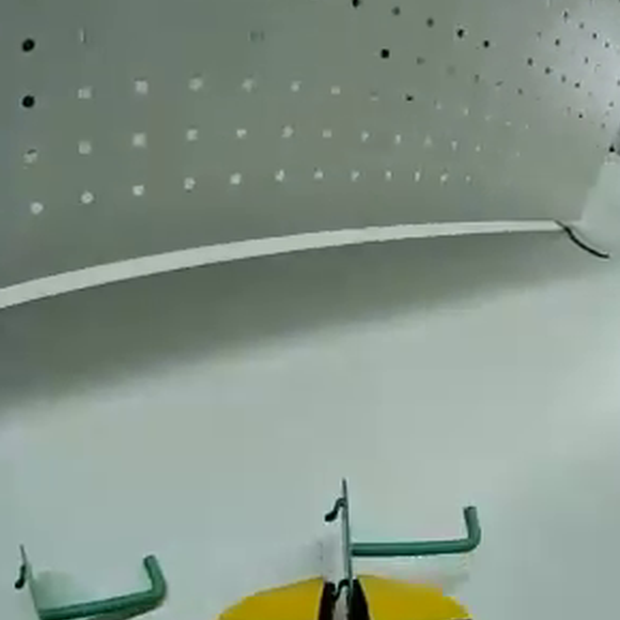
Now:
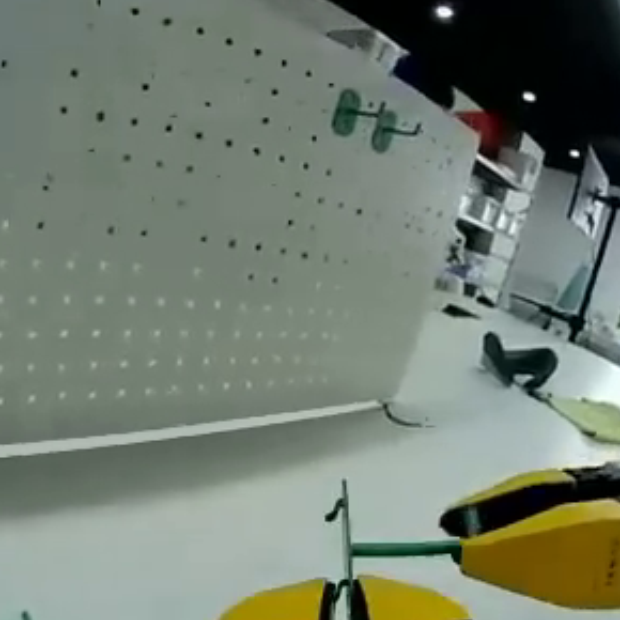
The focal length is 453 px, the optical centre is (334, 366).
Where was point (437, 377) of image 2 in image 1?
[599, 208]
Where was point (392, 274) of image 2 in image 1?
[597, 73]
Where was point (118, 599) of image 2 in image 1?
[314, 509]
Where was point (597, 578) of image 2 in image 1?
moved
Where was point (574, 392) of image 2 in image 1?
out of view
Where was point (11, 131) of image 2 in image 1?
out of view
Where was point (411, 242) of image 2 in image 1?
[616, 41]
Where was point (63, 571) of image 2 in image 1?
[209, 467]
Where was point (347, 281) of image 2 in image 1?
[557, 67]
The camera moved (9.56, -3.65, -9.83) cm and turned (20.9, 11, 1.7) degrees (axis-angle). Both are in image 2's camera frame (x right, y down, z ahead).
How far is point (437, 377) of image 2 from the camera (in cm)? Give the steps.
Match in image 1: (599, 208)
Lens distortion: too large to triangulate
Depth ≈ 78.9 cm
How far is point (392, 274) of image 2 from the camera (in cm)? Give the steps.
Match in image 1: (597, 73)
Lens distortion: too large to triangulate
Depth ≈ 50.0 cm
